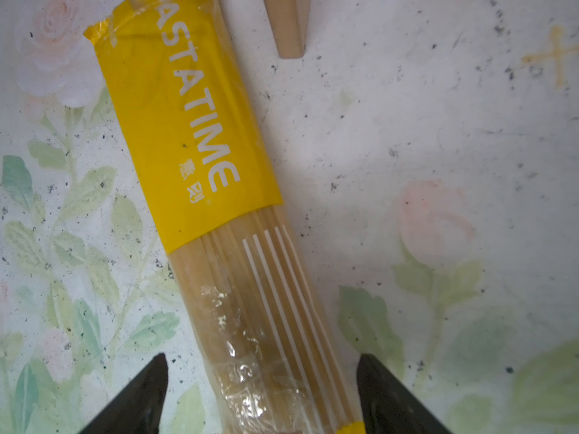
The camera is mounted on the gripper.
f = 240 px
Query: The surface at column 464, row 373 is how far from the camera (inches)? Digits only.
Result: 5.0
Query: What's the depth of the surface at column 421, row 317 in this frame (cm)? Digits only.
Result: 13.3
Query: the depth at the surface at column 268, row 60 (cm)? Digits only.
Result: 15.5
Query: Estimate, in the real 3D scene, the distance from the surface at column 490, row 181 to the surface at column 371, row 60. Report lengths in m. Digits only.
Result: 0.085
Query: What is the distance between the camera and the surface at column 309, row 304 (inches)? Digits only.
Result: 4.5
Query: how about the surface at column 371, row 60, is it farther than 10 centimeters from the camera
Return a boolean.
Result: true
